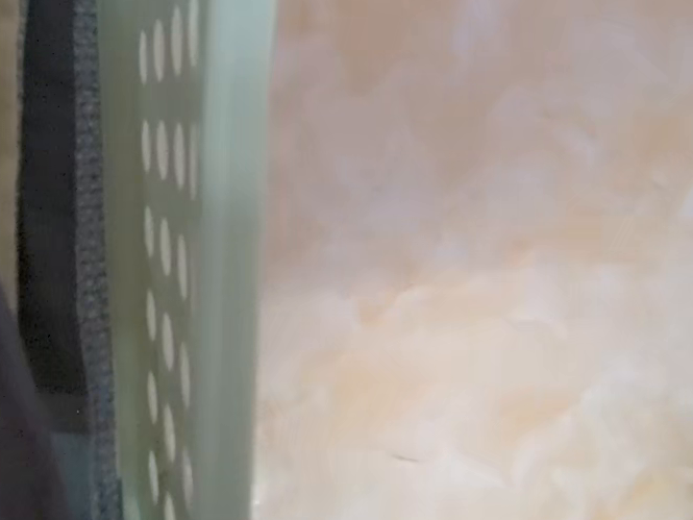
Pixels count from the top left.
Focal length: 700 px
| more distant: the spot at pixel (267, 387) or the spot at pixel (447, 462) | The spot at pixel (447, 462) |
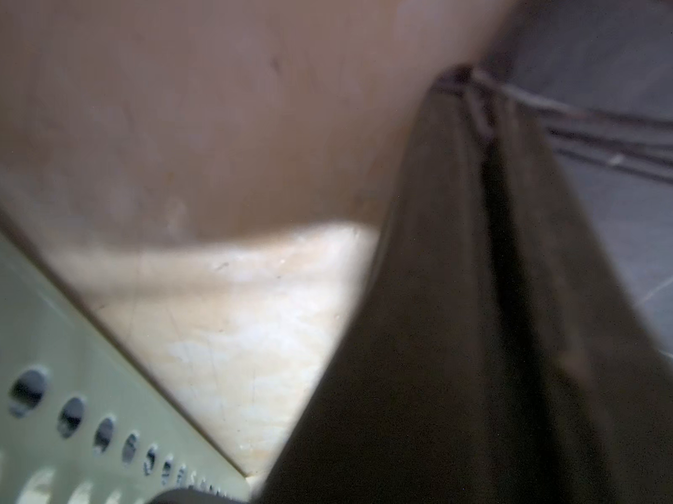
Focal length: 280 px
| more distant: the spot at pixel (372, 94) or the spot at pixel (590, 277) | The spot at pixel (372, 94) |
